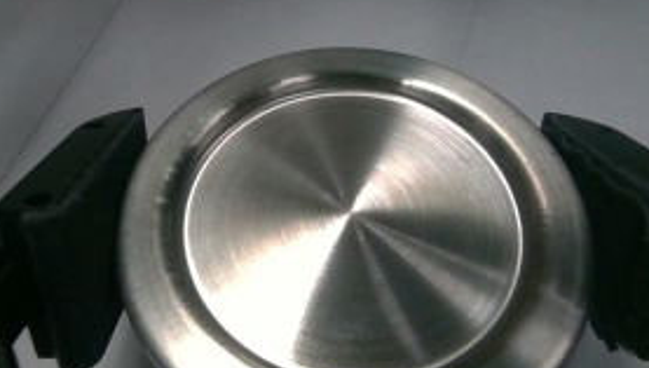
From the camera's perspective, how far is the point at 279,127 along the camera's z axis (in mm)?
85

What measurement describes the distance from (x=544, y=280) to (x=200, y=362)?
49mm

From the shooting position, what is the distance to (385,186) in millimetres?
80

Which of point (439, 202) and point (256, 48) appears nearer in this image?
point (439, 202)

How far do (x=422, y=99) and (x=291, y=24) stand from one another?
0.06 m

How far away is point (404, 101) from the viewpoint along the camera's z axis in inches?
3.46

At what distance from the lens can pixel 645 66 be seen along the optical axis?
132 mm

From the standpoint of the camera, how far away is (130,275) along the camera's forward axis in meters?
0.07

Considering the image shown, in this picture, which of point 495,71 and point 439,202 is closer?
point 439,202

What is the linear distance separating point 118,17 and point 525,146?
4.31 inches

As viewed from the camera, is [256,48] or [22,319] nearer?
[22,319]

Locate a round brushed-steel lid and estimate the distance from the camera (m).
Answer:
(352, 249), 0.075 m

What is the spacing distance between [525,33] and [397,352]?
0.10 metres

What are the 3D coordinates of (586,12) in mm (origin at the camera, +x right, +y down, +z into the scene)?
(71, -46, 140)

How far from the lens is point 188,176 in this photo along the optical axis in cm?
7.9

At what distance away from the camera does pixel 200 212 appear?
3.03 inches

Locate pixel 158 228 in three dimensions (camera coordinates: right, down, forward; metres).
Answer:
(-0.025, 0.007, 0.075)

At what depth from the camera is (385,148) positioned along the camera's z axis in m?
0.08
